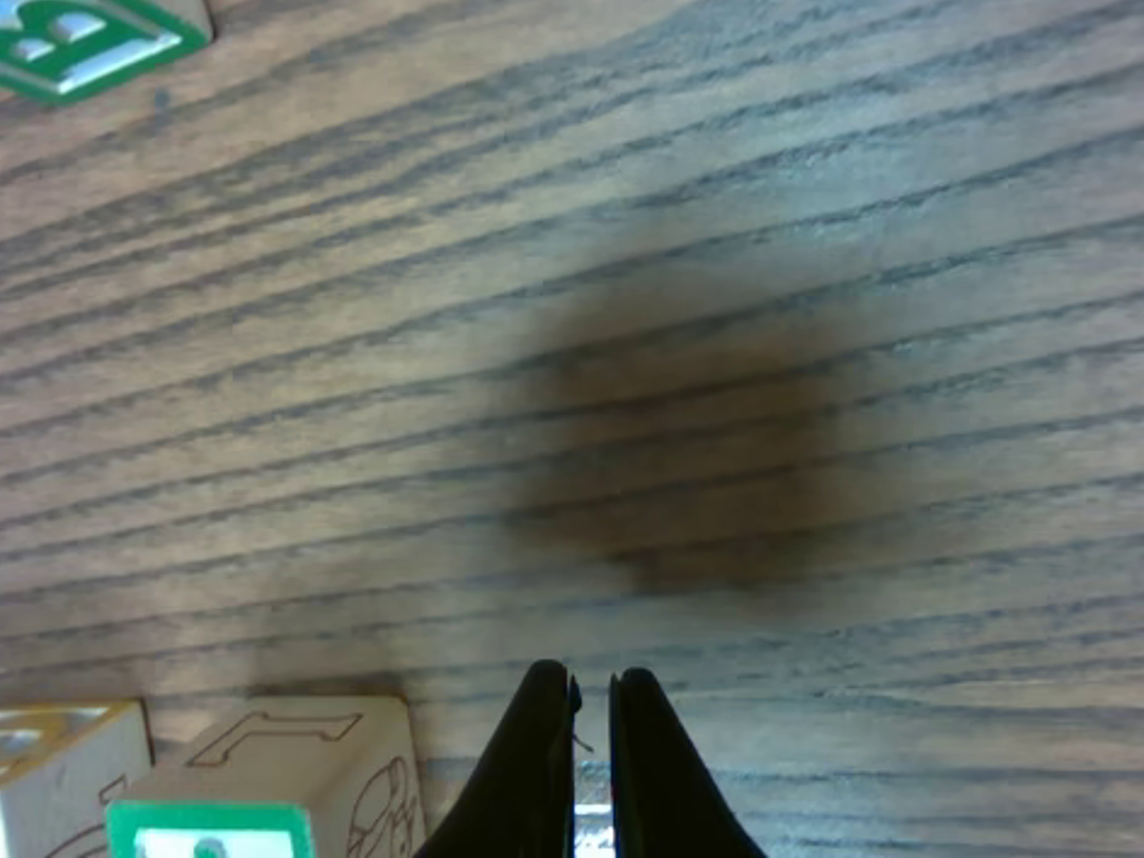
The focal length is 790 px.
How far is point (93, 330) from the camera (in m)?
0.129
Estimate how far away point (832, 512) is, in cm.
11.4
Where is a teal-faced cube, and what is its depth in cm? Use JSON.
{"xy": [52, 42], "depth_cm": 10.8}
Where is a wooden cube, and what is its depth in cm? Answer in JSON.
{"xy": [289, 786], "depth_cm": 10.2}
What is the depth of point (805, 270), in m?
0.111
